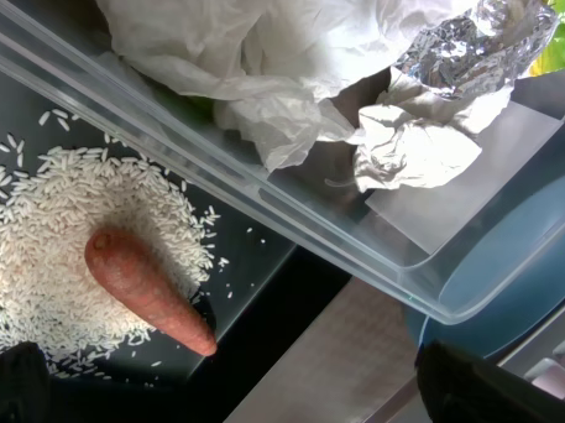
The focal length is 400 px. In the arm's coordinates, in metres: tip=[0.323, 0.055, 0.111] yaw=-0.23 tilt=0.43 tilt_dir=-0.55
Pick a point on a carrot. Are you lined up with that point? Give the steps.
Carrot: pixel (123, 265)
Spot straight below the gripper: (126, 161)
Gap right in the image ≈ -0.012 m
Gap up in the image ≈ -0.037 m
Image right, in the arm's axes = (cos(yaw), sin(yaw)) = (cos(-0.23), sin(-0.23)) = (0.974, -0.228)
Image up, in the arm's axes = (-sin(yaw), cos(yaw)) = (0.228, 0.974)
Move = gap right × image right + gap up × image up = -0.012 × (0.974, -0.228) + (-0.037) × (0.228, 0.974) = (-0.020, -0.033) m
New position = tip + move = (0.323, 0.055) + (-0.020, -0.033) = (0.303, 0.022) m
Length of the move = √((-0.020)² + (-0.033)²) = 0.039 m
Lined up (within 0.02 m)? 0.039 ≥ 0.02, so no
